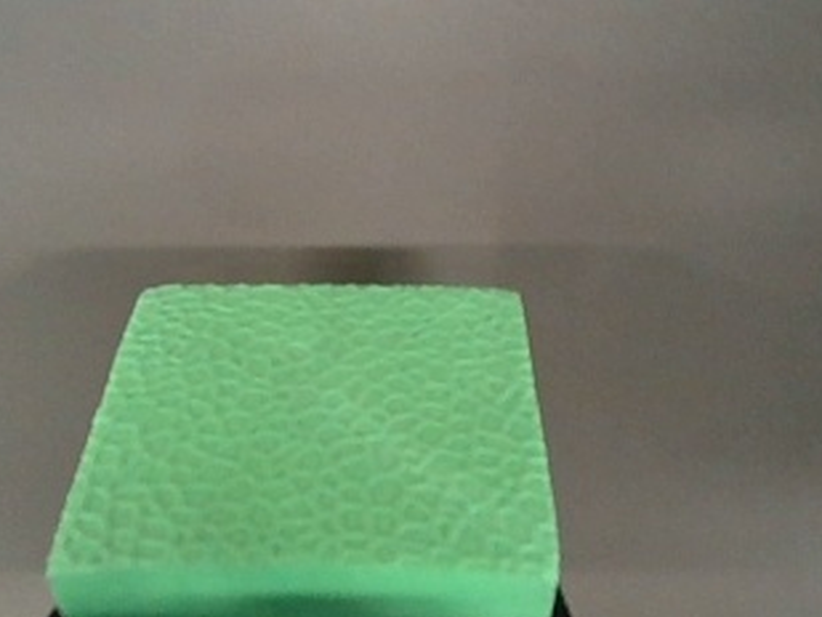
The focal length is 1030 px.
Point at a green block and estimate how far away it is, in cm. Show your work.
Position in the image: (309, 549)
Edge pixels: (49, 567), (557, 567)
Apparent size = 557 - 49 = 508 px
True size: about 5.8 cm
Depth = focal length * true size / apparent size = 1030 * 5.8 / 508 = 11.8 cm
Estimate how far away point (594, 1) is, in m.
0.182
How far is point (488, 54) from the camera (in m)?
0.186
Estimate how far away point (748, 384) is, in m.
0.216
